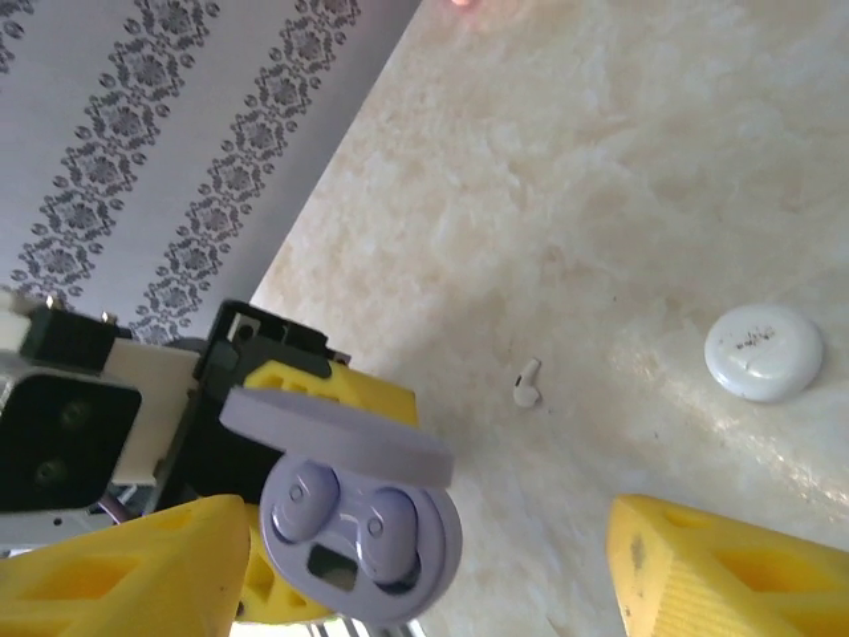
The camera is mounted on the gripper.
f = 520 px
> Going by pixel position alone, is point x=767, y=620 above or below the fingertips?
In the photo, point x=767, y=620 is below the fingertips.
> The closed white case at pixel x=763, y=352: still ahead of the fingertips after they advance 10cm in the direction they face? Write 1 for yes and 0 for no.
1
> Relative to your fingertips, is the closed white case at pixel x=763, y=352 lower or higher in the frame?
In the frame, the closed white case at pixel x=763, y=352 appears higher than the fingertips.
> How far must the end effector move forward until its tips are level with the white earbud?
Projected onto the approach axis, the distance from the fingertips to the white earbud comes to 22.8cm.
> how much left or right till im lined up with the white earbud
The lateral move that lines the hand up with the white earbud is 7.0cm right.
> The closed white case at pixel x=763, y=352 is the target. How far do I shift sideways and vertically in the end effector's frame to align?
To line the gripper up with the closed white case at pixel x=763, y=352 in its own frame, it should move 16.2cm right and 4.7cm down.
